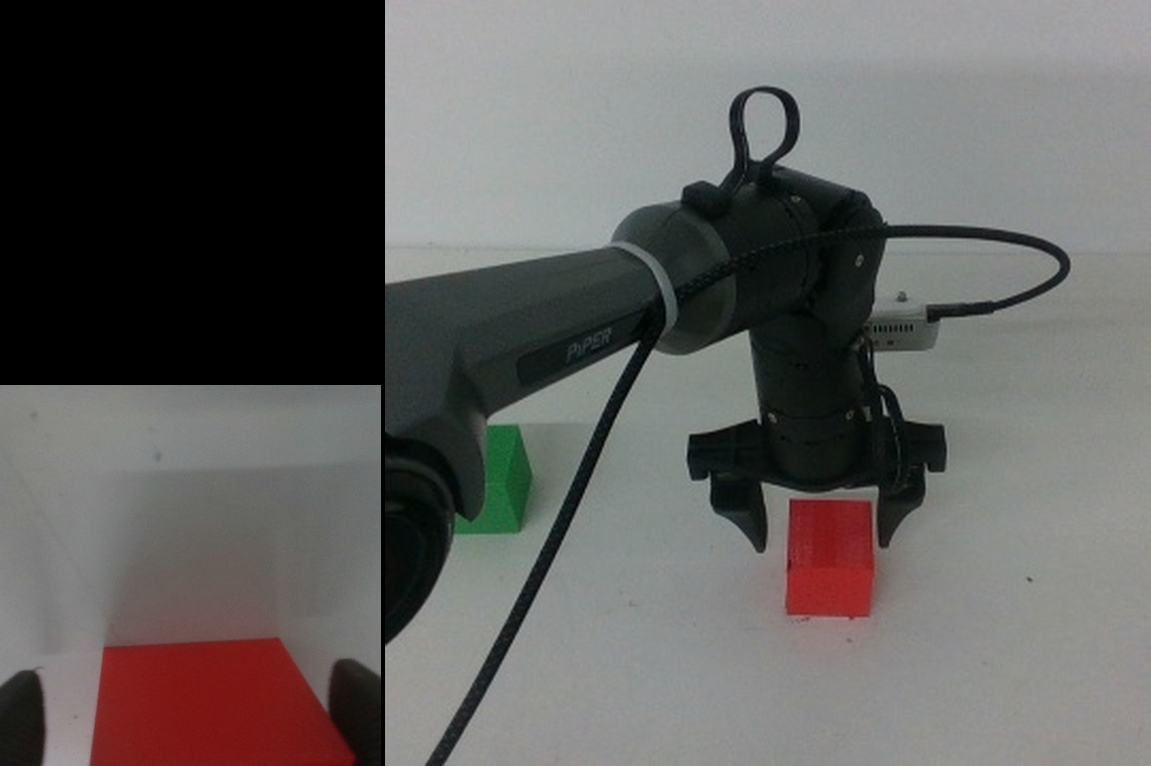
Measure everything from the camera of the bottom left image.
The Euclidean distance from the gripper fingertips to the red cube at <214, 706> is 0.3 inches.
